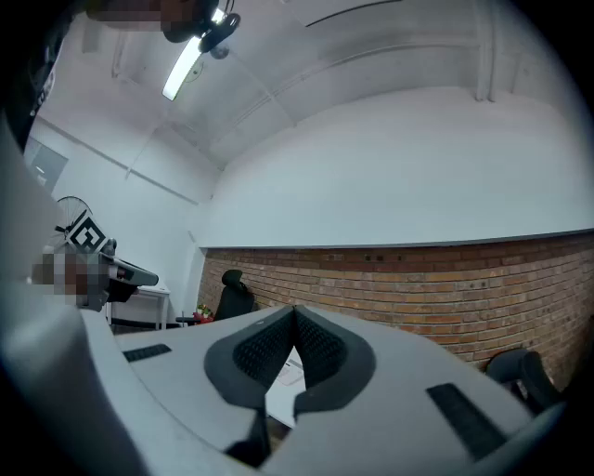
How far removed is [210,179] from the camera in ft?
8.103

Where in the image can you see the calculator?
[293,367]

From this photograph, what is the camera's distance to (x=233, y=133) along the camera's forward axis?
1.903 metres

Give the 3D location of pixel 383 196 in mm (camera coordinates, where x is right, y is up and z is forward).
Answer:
(519, 234, 741)

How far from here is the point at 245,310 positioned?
3.507 feet

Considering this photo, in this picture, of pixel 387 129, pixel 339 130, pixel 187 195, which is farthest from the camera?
pixel 187 195

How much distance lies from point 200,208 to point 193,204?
0.508ft

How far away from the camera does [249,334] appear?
66mm

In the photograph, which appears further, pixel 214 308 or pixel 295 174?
pixel 214 308

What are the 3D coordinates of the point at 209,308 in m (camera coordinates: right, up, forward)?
(-1.248, -1.034, 1.686)

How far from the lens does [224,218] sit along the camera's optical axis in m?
1.836

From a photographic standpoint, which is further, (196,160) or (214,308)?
(196,160)

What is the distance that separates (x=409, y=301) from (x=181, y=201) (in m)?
3.167

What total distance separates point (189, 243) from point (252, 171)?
1.662 m

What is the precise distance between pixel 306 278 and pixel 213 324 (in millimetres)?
1021

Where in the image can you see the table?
[277, 395]

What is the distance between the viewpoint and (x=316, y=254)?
3.519 ft

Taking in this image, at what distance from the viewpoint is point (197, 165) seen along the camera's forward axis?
2.243m

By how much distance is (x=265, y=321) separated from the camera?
3.26 inches
